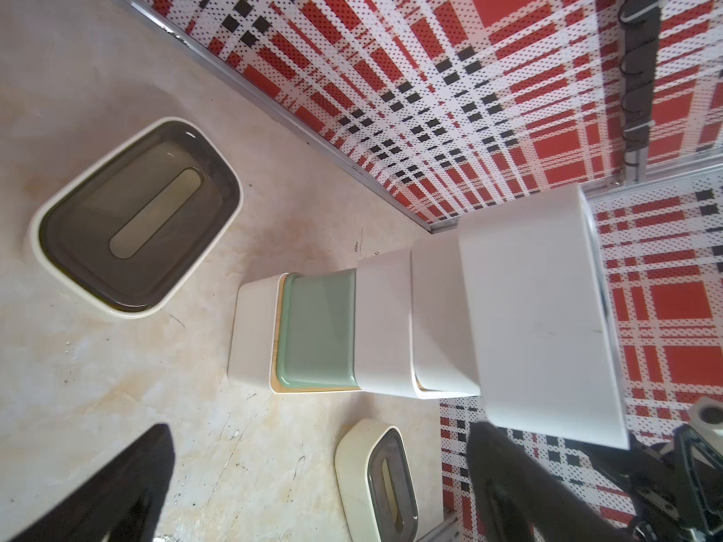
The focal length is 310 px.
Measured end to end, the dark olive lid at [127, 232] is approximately 18.7 centimetres.
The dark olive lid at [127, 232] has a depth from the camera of 28.0 centimetres.
